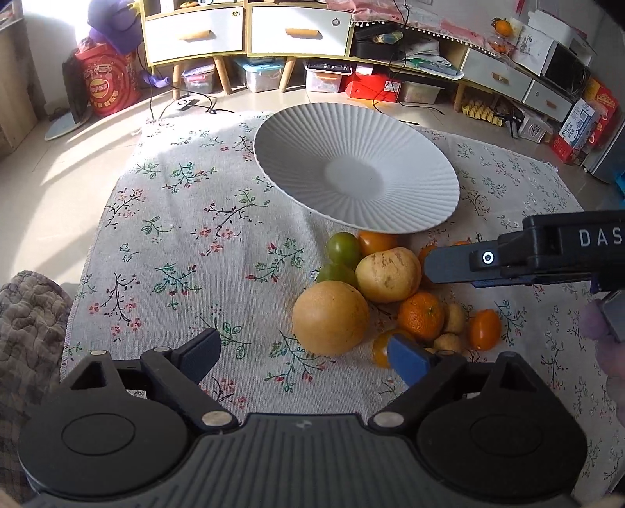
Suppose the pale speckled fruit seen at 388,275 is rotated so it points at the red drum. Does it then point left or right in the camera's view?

left

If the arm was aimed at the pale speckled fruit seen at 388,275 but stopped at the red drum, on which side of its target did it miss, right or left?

left

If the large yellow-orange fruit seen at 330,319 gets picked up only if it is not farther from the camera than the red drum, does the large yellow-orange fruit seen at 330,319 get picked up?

yes

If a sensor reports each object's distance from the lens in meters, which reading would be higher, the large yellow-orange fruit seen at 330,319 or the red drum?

the red drum

